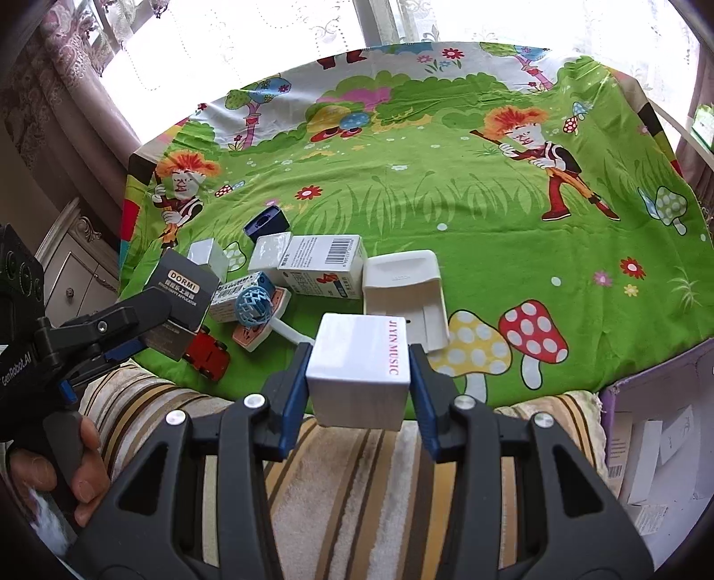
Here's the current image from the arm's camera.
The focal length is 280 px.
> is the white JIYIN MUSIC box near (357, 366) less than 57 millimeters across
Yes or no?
Yes.
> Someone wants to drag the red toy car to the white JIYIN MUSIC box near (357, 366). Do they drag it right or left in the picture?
right
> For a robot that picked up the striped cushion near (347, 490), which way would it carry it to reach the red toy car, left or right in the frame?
left
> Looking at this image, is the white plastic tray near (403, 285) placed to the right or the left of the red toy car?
right
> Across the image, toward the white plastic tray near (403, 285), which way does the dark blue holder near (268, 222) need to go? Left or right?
right
